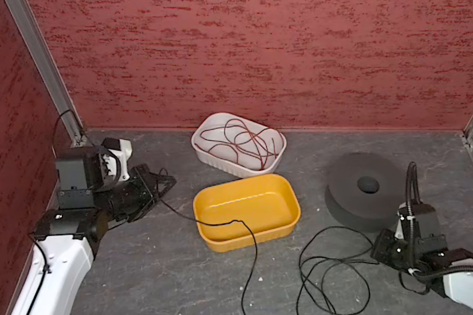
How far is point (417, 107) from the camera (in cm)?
120.0
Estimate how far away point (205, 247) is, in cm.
98.8
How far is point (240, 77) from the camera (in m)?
1.117
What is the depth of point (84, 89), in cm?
116.3
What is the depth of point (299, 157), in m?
1.178
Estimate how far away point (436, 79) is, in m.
1.122
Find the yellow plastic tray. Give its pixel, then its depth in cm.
(268, 206), 106.8 cm
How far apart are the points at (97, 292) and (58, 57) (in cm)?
61.4
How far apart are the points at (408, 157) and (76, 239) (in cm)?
93.7
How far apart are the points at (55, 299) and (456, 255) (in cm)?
58.1
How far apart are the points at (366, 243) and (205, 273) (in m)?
0.393
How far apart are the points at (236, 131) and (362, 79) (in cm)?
37.7
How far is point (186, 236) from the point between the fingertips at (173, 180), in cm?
26.2
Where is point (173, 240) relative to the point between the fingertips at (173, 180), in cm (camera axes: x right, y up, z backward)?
-4.1, -15.2, -21.0
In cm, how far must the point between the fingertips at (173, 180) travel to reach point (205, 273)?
27.2
